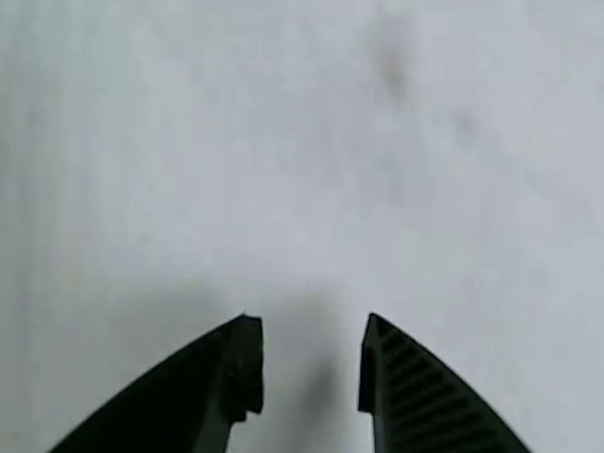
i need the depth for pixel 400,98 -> Maybe 14.0 centimeters.
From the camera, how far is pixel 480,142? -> Looks like 13.6 centimeters.
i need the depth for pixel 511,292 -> About 13.1 centimeters.
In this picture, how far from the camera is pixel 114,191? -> 14.9 centimeters, roughly.
